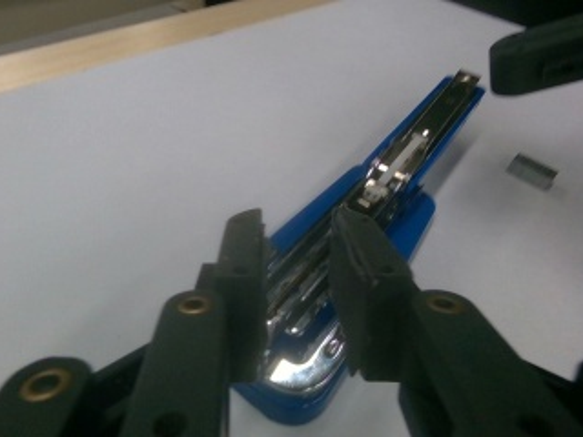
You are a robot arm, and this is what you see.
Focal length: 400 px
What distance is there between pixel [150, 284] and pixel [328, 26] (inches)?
13 inches

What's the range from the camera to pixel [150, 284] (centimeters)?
16 centimeters

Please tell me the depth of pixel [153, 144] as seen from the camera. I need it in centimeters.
23 centimeters

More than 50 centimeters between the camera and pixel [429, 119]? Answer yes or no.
no

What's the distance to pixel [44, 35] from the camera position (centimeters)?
124 centimeters

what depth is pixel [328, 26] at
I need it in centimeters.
38 centimeters

